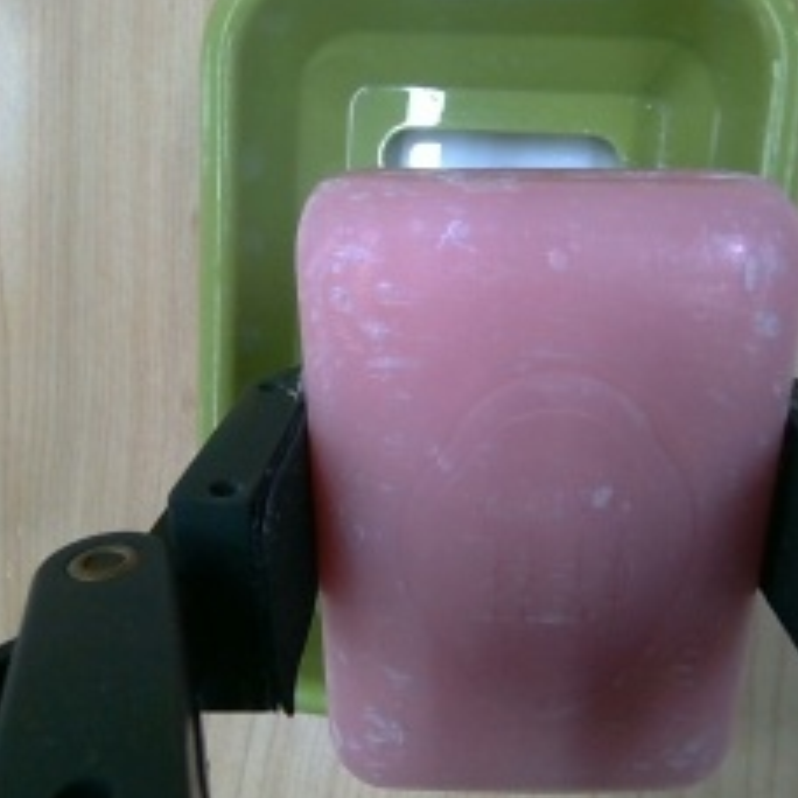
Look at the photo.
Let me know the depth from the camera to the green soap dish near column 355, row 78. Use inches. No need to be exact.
It's 6 in away.
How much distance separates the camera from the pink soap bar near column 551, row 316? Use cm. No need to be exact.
The camera is 7 cm from the pink soap bar near column 551, row 316.
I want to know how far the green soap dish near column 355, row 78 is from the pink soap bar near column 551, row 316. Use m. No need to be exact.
Just about 0.10 m.
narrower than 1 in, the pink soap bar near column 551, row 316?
No.
